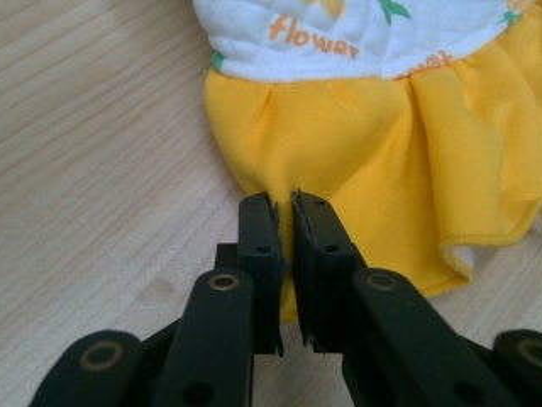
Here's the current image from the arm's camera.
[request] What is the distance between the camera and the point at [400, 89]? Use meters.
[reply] Looks like 0.115 meters.
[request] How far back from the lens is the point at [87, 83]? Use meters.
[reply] I'd say 0.124 meters.
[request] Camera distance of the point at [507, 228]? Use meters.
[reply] Approximately 0.103 meters.
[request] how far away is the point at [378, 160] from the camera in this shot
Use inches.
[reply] 4.2 inches, roughly.
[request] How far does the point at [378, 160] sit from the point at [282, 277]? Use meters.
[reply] Around 0.050 meters.
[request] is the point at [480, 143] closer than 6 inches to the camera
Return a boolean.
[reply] true
